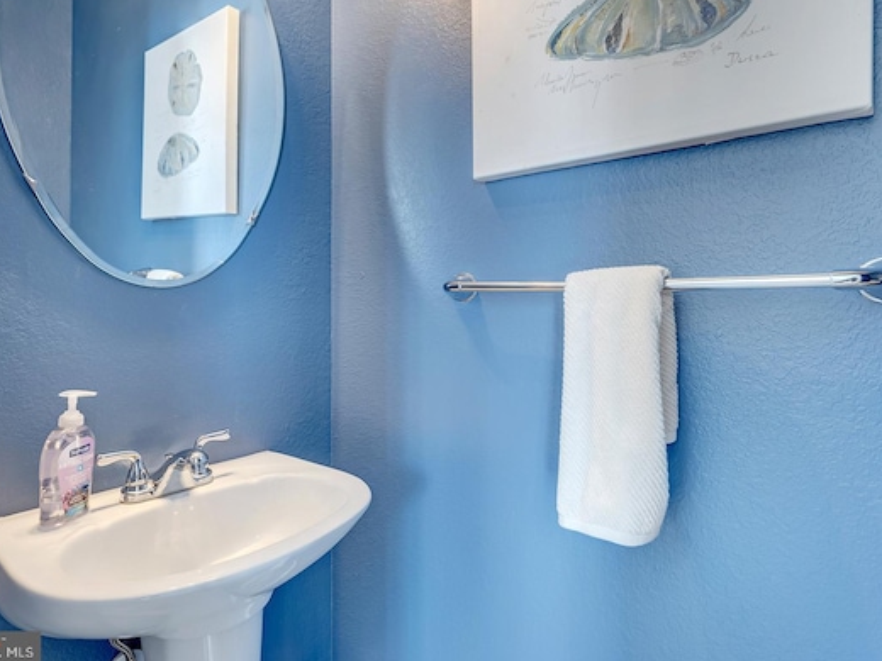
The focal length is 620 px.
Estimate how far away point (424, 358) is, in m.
1.16
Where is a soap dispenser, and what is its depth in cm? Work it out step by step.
Position in the image: (66, 465)
Edges: (58, 526), (77, 390)
Apparent size = √((77 − 58)² + (526 − 390)²) = 137 px
True size ≈ 18.8 cm
Distance = focal length × true size ÷ apparent size = 620 × 18.8 ÷ 137 = 85.1 cm
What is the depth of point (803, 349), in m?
0.78
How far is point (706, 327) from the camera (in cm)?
85.1
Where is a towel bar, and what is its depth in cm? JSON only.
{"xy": [865, 278], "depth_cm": 69.9}
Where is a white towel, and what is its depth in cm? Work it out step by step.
Position in the image: (618, 405)
Edges: (614, 541), (621, 270)
Apparent size = √((621 − 614)² + (541 − 270)²) = 271 px
True size ≈ 36.6 cm
Distance = focal length × true size ÷ apparent size = 620 × 36.6 ÷ 271 = 83.7 cm
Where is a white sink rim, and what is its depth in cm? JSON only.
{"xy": [163, 594], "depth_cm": 69.6}
